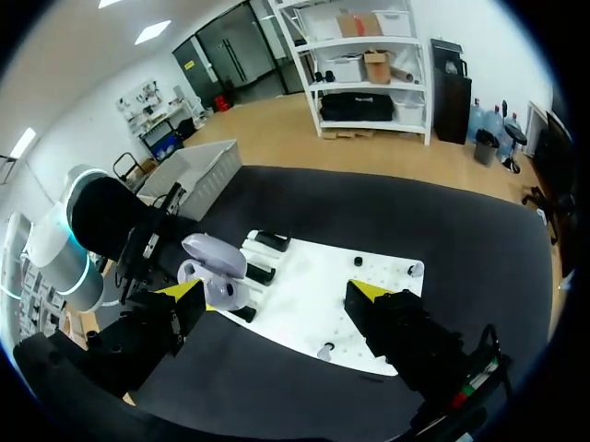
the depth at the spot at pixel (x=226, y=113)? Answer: 3.84 metres
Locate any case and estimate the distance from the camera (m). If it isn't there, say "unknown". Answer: (x=218, y=269), 0.12 metres
